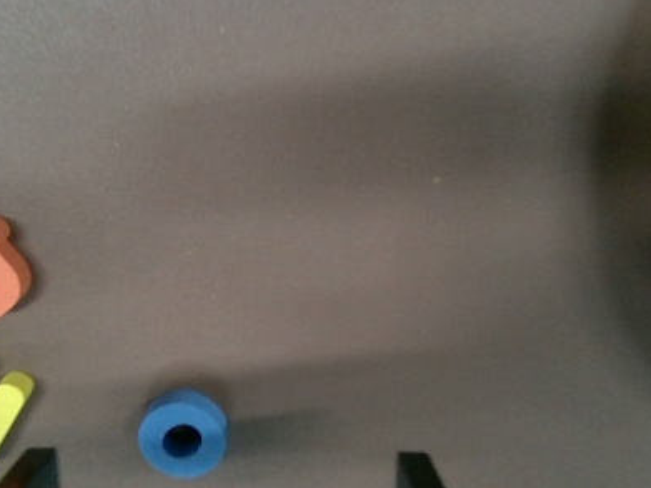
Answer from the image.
> At what distance from the camera does the point at (485,257) appear? Give it in meters. Number only.
0.174
> Please tell me the depth of the point at (288,99) as seen from the camera. Give it in meters. Number only.
0.159
> camera to the point at (641,179) distance pls
Give it in meters. Number only.
0.169
> What's the distance from my viewpoint to the point at (635,342)? Give it in meters. Number only.
0.184
> How far off is the point at (635,342) from the point at (591,280)? Give it in meters. Number only.
0.023
> Quick one: depth of the point at (10,119)? Give it in meters. Number only.
0.156
> Compute the depth of the point at (302,252) in camera coordinates. Give it in meters. Number only.
0.171
